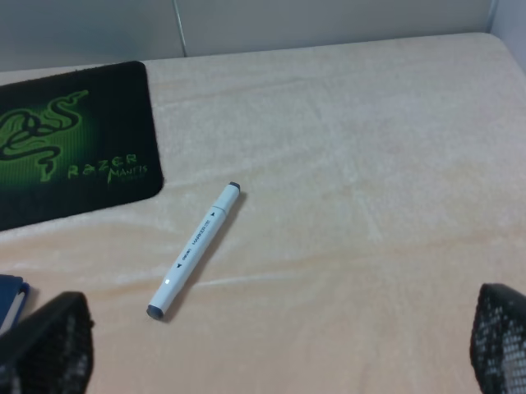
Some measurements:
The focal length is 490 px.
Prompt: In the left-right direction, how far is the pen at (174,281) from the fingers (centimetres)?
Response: 7 centimetres to the left, roughly.

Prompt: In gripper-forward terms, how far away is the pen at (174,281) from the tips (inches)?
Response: It's 10 inches.

